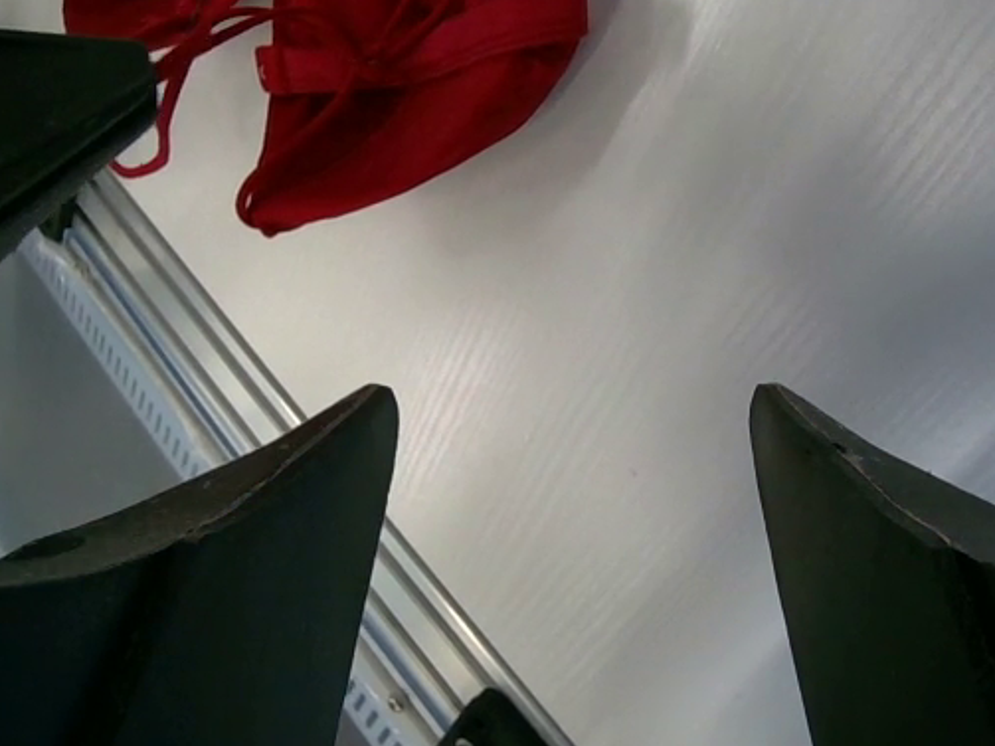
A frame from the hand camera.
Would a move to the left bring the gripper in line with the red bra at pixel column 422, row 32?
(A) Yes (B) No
(A) Yes
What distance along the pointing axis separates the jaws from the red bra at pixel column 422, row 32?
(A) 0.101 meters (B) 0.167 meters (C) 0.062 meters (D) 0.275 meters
(B) 0.167 meters
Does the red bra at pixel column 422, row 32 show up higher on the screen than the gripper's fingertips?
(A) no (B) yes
(B) yes
